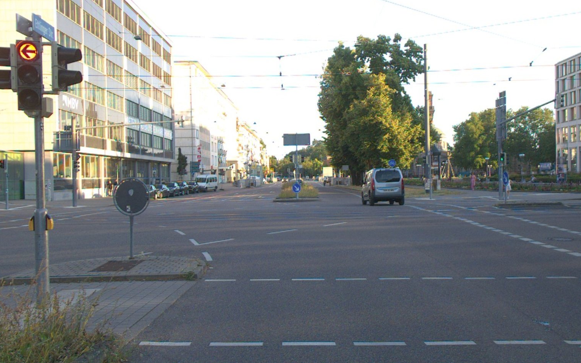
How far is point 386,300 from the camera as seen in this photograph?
8.03 metres

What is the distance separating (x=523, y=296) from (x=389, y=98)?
56.2 meters

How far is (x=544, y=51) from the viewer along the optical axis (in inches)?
845

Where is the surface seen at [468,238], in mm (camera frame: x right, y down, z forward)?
(4546, 1393, 15569)

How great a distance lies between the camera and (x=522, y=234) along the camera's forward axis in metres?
16.3

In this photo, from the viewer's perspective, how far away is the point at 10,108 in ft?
175

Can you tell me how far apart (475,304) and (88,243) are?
1124 cm

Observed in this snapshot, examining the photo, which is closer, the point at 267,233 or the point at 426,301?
the point at 426,301

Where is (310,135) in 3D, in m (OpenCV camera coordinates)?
(1.48, -3.29, 46.19)

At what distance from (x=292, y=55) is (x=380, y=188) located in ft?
37.6

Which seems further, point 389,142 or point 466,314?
point 389,142

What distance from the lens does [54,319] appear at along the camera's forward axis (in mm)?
4696

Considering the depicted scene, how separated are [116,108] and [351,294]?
66.5m

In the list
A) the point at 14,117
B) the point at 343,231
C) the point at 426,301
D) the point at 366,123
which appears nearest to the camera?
the point at 426,301

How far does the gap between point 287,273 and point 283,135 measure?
36.1m

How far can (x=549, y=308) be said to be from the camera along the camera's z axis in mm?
7495

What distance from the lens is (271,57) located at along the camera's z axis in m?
21.3

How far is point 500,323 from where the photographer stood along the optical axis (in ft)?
22.0

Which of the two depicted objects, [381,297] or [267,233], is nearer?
[381,297]

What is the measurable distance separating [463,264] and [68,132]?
168ft

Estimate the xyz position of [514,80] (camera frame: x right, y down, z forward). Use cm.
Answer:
(957, -413, 2601)

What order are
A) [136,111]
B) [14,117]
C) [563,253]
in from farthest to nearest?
[136,111] > [14,117] > [563,253]

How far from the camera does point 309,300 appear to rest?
8.07m
